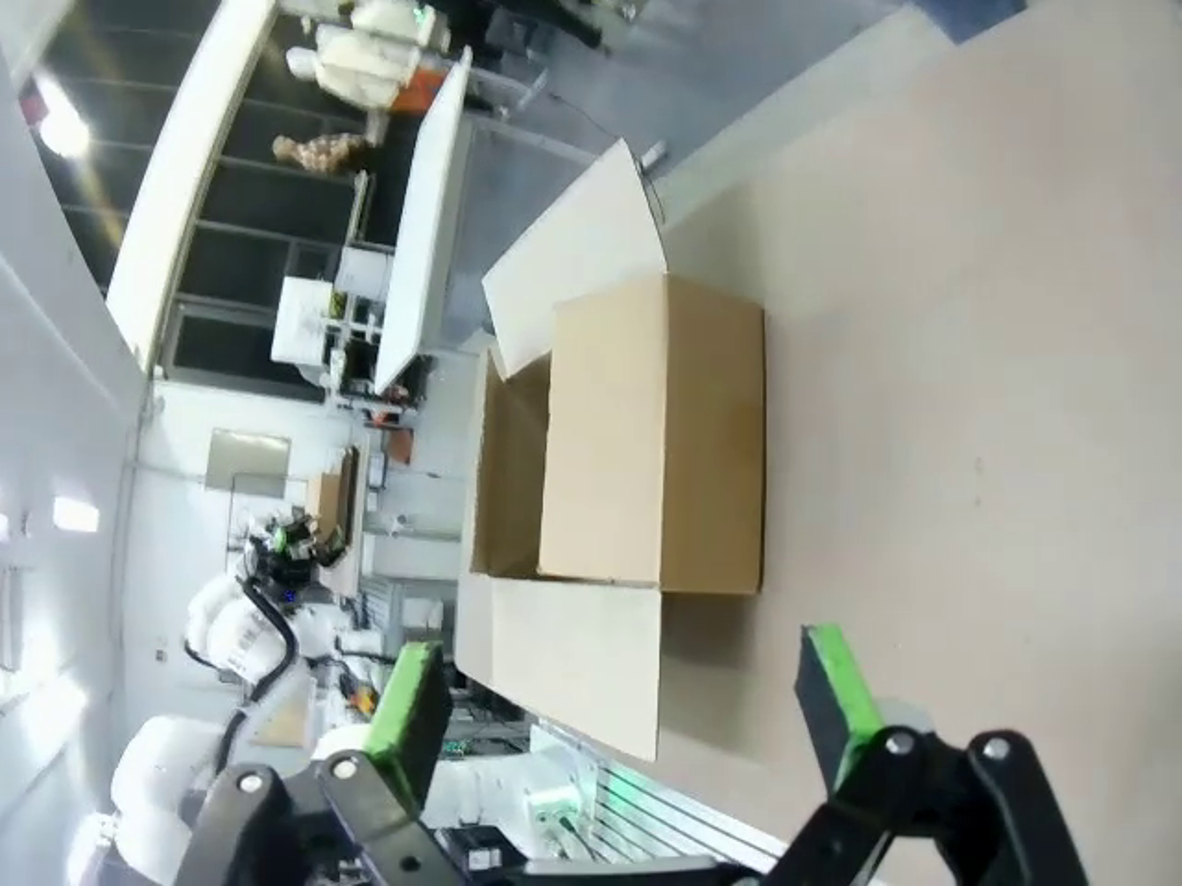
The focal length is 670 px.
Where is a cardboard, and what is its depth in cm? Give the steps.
Position in the image: (654, 442)
Edge pixels: (649, 581), (663, 275)
Span in pixels = sqrt((663 - 649)**2 + (581 - 275)**2) = 306 px
True span ~ 23.4 cm
Depth = focal length * true span / span in pixels = 670 * 23.4 / 306 = 51.2 cm
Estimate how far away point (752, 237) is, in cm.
58.1
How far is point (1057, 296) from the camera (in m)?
0.32
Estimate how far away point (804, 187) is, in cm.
52.2
